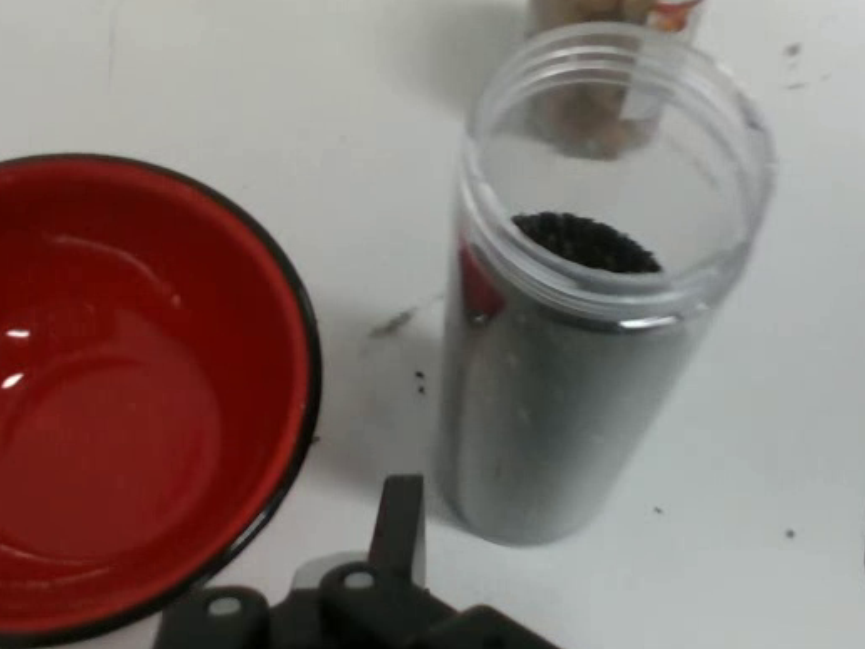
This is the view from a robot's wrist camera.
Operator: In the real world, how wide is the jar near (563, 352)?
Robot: 5.7 centimeters
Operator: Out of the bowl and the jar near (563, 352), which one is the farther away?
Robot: the bowl
